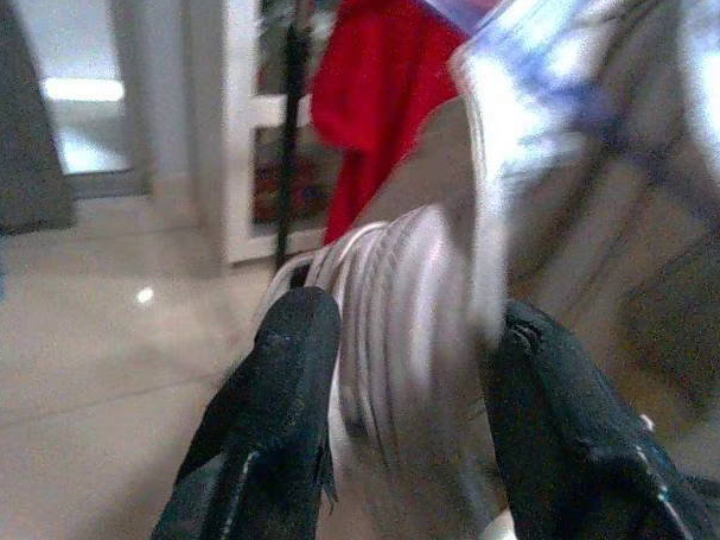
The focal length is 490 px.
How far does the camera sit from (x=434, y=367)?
3.61 inches

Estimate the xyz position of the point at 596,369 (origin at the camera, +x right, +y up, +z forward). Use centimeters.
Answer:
(3.5, -1.5, 7.0)

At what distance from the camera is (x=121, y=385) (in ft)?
2.983

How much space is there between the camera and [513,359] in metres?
0.077

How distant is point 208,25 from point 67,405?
770 millimetres

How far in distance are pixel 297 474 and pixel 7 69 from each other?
1161mm

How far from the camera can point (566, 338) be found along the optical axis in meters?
0.075

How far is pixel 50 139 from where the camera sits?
100.8cm

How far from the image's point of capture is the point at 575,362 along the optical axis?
0.229 ft

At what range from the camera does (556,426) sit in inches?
2.48

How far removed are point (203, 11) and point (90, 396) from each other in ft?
2.540

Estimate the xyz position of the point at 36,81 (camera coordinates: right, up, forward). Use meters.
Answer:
(-0.636, 0.371, 0.952)

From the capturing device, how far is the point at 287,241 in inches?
29.65

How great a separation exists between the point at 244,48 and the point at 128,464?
2.570ft

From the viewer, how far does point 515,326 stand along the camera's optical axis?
0.080 meters

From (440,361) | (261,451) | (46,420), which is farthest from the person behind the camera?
(46,420)

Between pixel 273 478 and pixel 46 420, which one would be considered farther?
pixel 46 420

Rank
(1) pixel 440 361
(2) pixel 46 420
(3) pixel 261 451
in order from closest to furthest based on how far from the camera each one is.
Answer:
1. (3) pixel 261 451
2. (1) pixel 440 361
3. (2) pixel 46 420

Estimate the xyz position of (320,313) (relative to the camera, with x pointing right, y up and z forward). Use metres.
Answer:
(-0.007, -0.008, 0.085)

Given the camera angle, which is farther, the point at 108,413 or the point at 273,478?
the point at 108,413

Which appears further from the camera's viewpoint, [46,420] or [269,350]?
[46,420]

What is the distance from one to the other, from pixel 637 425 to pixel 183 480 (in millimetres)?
58

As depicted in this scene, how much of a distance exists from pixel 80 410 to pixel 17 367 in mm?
151
